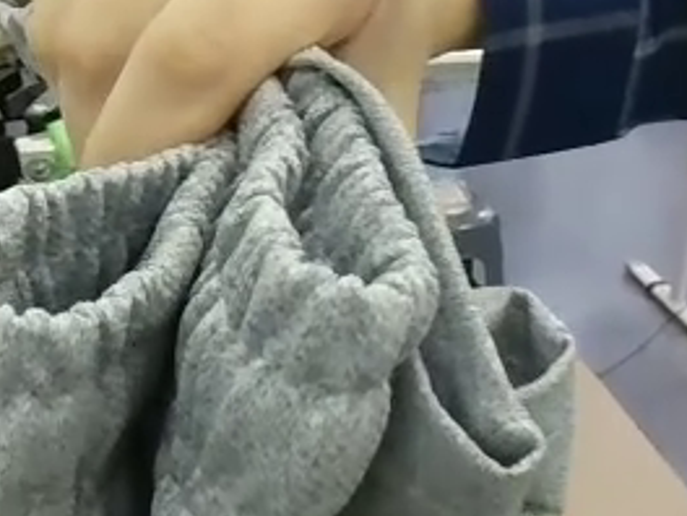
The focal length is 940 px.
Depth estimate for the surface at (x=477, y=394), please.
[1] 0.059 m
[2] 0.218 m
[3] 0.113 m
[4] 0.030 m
3
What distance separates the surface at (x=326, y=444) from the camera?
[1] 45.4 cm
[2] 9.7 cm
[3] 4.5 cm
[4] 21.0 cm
2
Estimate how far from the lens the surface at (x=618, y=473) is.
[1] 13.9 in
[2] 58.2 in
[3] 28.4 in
3
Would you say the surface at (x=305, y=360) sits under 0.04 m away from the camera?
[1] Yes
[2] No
2
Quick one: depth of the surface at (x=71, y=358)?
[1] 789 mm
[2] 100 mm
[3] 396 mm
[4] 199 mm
2
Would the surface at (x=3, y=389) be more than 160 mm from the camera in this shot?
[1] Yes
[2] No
2
